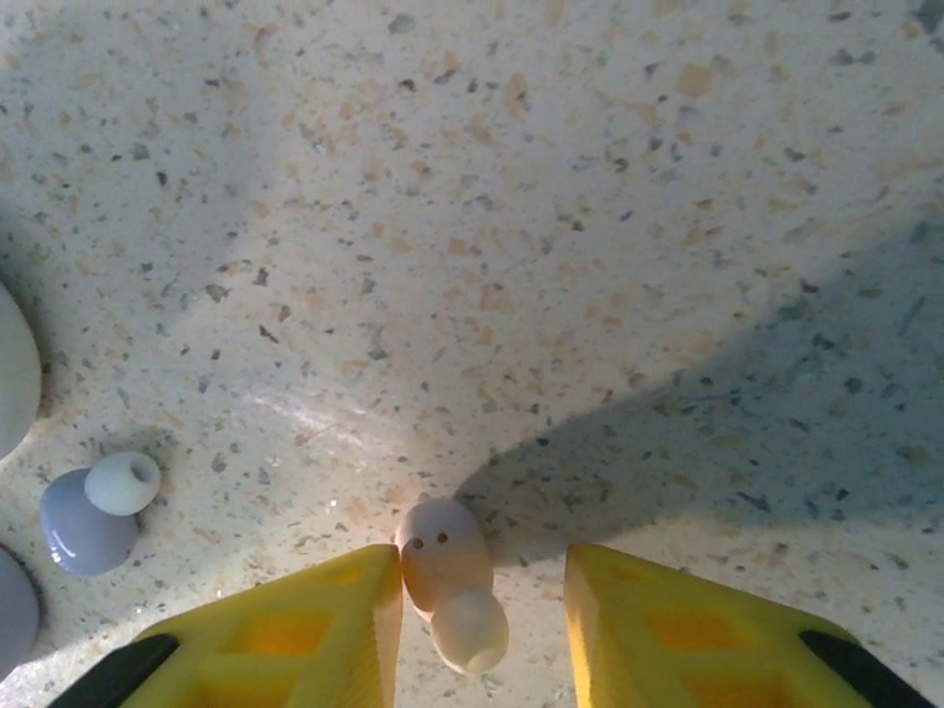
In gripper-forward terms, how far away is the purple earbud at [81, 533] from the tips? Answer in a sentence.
Counting only the direction the gripper points, the purple earbud at [81, 533] is ahead of the jaw tips by 1.5 centimetres.
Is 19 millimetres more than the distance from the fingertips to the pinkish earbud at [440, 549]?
Yes
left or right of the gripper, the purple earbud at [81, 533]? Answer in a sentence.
Relative to my fingers, the purple earbud at [81, 533] is on my left.
